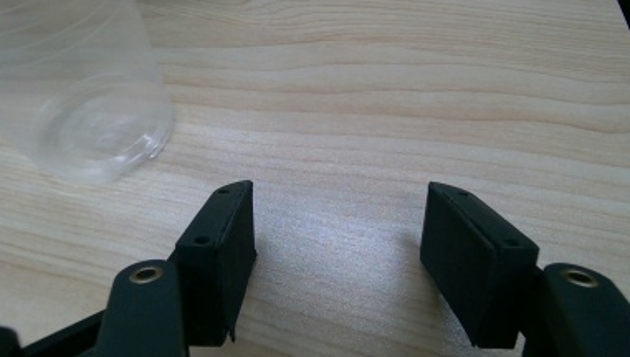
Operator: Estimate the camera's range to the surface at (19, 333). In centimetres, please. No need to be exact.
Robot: 10 centimetres
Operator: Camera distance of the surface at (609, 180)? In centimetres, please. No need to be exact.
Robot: 13 centimetres
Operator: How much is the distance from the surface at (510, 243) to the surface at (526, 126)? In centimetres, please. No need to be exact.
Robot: 9 centimetres
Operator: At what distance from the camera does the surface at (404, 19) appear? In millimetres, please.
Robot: 172 millimetres
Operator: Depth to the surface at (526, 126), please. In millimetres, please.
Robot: 138 millimetres
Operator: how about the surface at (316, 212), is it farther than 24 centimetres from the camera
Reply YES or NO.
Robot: NO
